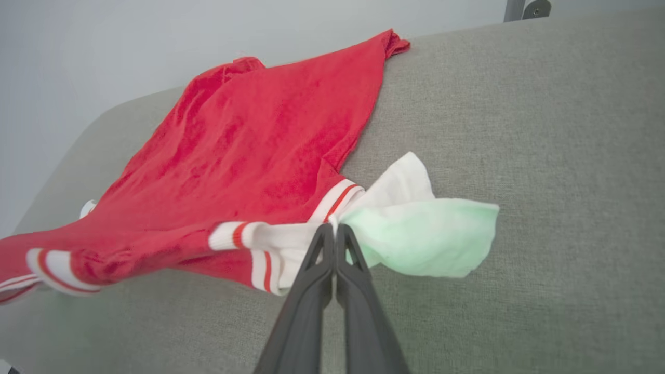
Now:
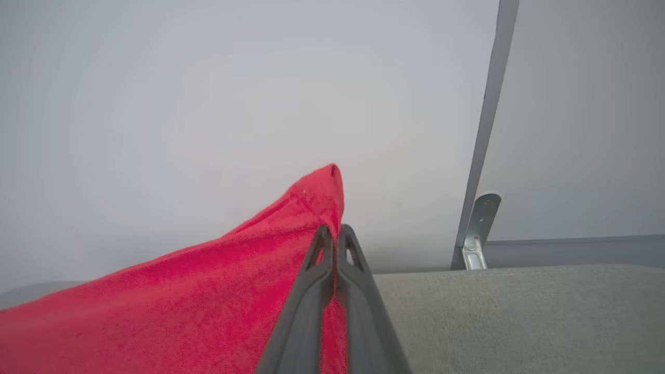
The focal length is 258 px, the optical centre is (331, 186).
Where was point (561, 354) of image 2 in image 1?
[593, 30]
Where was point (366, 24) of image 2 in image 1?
out of view
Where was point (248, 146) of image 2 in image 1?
out of view
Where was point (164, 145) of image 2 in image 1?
out of view
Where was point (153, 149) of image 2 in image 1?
out of view
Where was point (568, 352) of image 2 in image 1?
[600, 29]
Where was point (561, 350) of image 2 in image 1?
[594, 29]
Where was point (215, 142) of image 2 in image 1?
out of view
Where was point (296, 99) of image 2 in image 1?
out of view
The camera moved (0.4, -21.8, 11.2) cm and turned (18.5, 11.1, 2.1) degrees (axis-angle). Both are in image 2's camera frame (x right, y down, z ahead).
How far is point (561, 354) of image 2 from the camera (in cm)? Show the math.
In image 1: (593, 30)
Lens distortion: too large to triangulate
Estimated depth ≈ 21.1 cm
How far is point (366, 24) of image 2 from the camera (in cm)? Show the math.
In image 1: out of view, so can't triangulate
Estimated depth ≈ 25.1 cm
